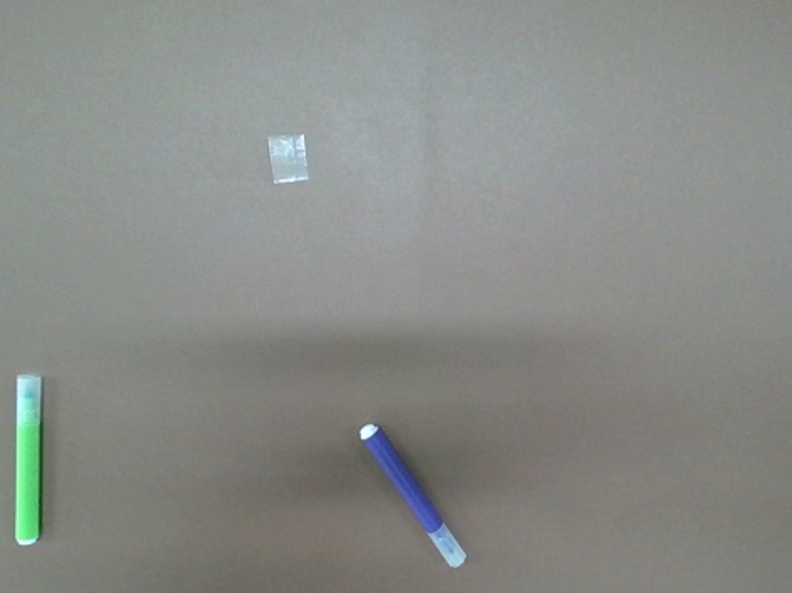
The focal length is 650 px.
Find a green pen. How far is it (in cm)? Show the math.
Position in the image: (29, 383)
Edge pixels: (28, 375), (28, 543)
Apparent size = 543 - 375 = 168 px
True size ≈ 13.2 cm
Distance from the camera = focal length · true size / apparent size = 650 · 13.2 / 168 = 51.1 cm
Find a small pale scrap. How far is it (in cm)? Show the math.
Position in the image: (286, 147)
Edge pixels: (286, 136), (290, 181)
Apparent size = √((290 - 286)² + (181 - 136)²) = 45 px
True size ≈ 3.0 cm
Distance from the camera = focal length · true size / apparent size = 650 · 3.0 / 45 = 43.3 cm
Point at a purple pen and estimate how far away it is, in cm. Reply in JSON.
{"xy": [371, 433], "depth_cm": 47.9}
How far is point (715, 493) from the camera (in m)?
0.508
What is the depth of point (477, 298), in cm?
46.8
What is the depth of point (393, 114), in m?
0.437
